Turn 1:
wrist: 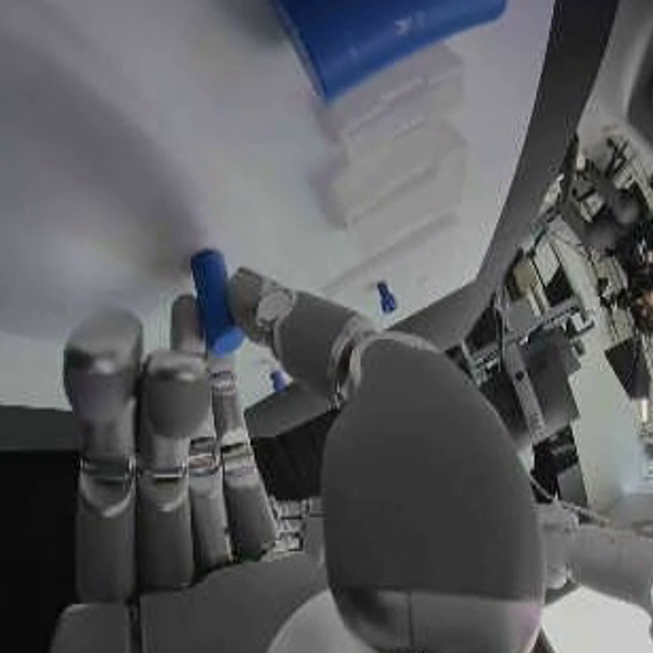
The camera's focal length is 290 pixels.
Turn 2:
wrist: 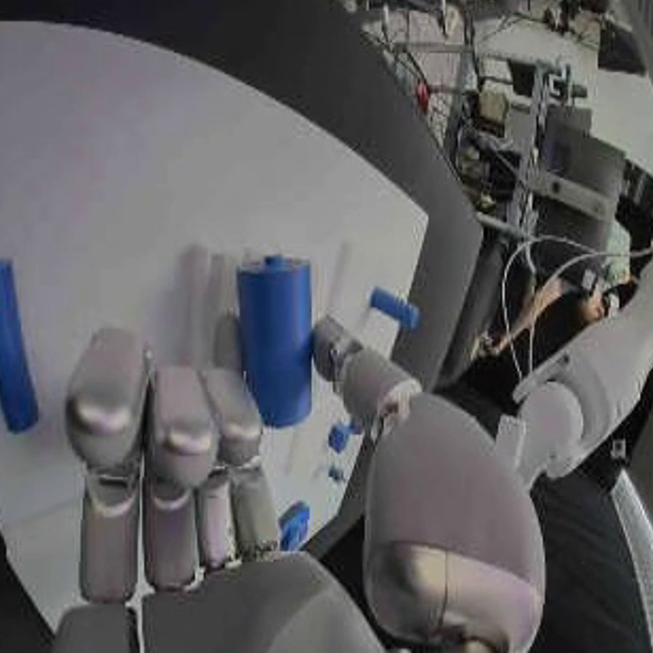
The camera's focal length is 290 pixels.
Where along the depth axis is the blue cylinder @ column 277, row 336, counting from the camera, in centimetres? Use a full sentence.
From the viewpoint of this photo, the blue cylinder @ column 277, row 336 is 13.0 centimeters away.
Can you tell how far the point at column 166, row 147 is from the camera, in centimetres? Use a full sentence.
The range from the camera to the point at column 166, row 147 is 10.1 centimeters.
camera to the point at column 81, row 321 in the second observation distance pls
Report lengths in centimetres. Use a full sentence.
The depth of the point at column 81, row 321 in the second observation is 9.0 centimeters.
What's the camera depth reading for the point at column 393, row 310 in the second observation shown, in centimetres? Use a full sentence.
The point at column 393, row 310 in the second observation shown is at a depth of 25.3 centimeters.
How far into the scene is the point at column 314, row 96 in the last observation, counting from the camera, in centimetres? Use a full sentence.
Judging by eye, the point at column 314, row 96 in the last observation is 15.7 centimeters from the camera.
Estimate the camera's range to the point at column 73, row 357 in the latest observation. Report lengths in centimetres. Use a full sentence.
The depth at the point at column 73, row 357 in the latest observation is 9.0 centimeters.
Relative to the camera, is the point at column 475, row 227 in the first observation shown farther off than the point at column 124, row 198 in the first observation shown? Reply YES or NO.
YES.
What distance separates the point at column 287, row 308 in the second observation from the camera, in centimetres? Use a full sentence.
Relative to the camera, the point at column 287, row 308 in the second observation sits at a depth of 12.8 centimeters.
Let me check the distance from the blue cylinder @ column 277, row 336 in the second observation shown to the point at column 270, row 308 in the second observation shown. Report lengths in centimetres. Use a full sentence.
The straight-line distance between the blue cylinder @ column 277, row 336 in the second observation shown and the point at column 270, row 308 in the second observation shown is 1.1 centimeters.
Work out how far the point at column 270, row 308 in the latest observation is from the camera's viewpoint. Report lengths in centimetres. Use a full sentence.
The distance from the camera to the point at column 270, row 308 in the latest observation is 12.6 centimeters.
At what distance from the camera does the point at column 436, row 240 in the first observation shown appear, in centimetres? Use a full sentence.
The camera's distance to the point at column 436, row 240 in the first observation shown comes out to 21.5 centimeters.
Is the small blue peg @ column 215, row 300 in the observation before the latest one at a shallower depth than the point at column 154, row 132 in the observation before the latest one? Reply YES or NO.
NO.
